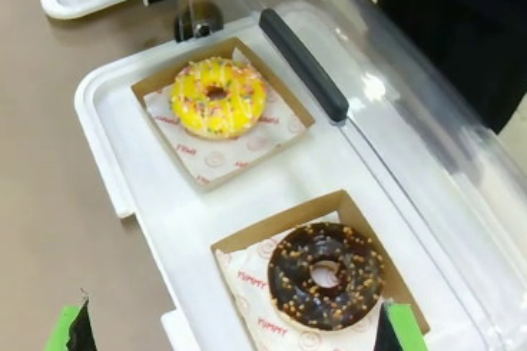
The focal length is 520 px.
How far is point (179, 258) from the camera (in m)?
0.44
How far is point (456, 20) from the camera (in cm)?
56.2
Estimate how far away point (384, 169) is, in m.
0.28
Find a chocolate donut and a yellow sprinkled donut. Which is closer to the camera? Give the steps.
Chocolate donut: at (327, 244), depth ~ 41.2 cm
Yellow sprinkled donut: at (218, 93), depth ~ 50.8 cm
Depths: 41.2 < 50.8
Closer: chocolate donut
